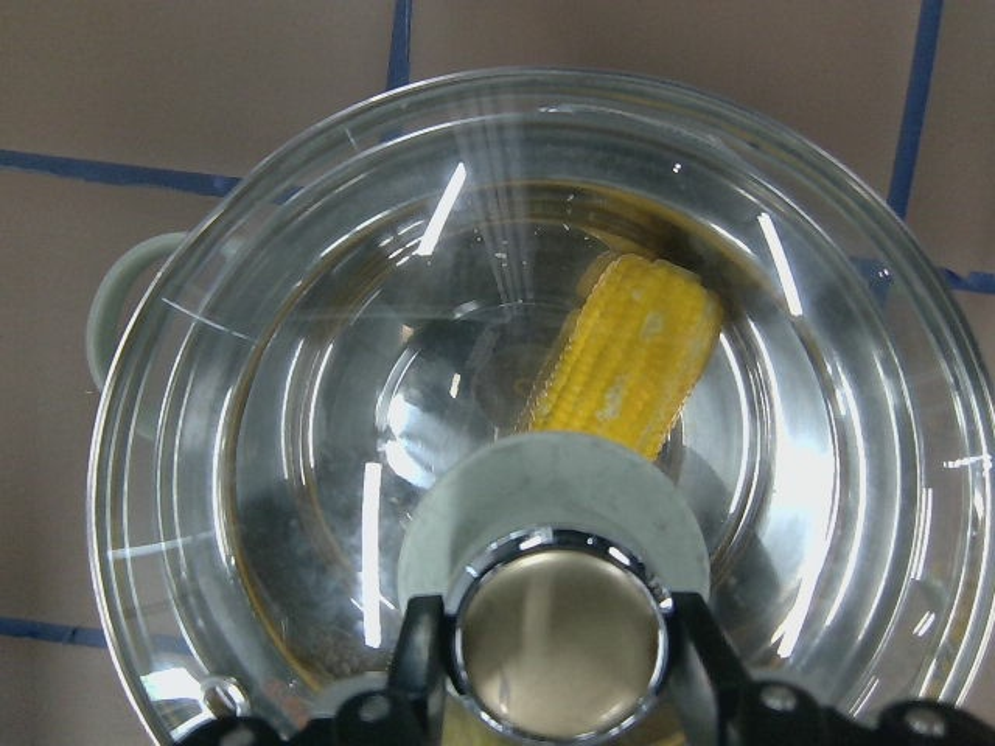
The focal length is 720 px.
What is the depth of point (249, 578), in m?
0.23
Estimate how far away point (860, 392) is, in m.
0.22
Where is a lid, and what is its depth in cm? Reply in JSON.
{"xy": [296, 387], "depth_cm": 25.6}
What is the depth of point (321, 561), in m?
0.27
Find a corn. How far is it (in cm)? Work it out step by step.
Pixel: (639, 358)
Edge pixels: (571, 330), (689, 395)
Span in the image = √((689 - 571)² + (395 - 330)²) = 135 px
Physical span ≈ 5.0 cm
Distance from the camera = focal length × physical span / span in the image = 720 × 5.0 / 135 = 26.7 cm
